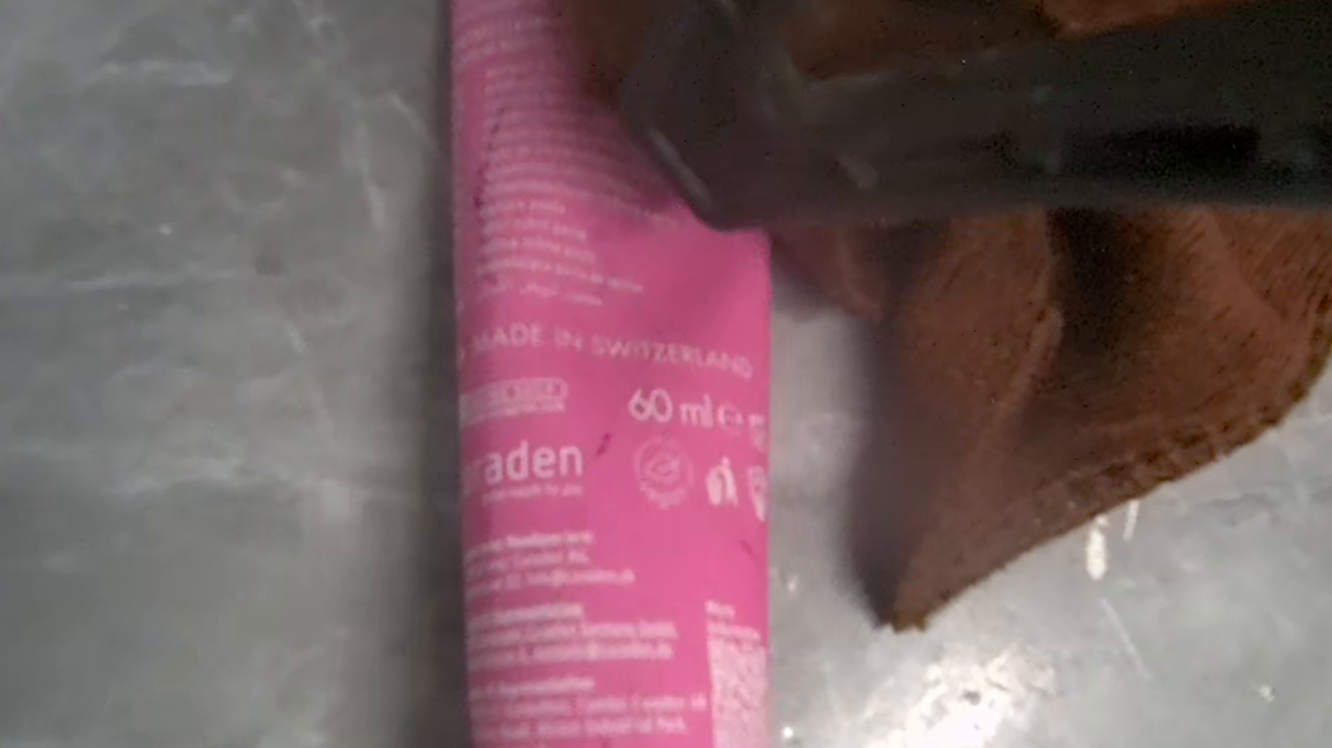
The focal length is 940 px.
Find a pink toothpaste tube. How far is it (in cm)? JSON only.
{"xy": [616, 307], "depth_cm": 9.2}
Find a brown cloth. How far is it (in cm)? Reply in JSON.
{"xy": [1094, 347], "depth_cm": 11.4}
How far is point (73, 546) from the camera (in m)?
0.10
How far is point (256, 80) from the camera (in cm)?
11.5
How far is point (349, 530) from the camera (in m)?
0.11
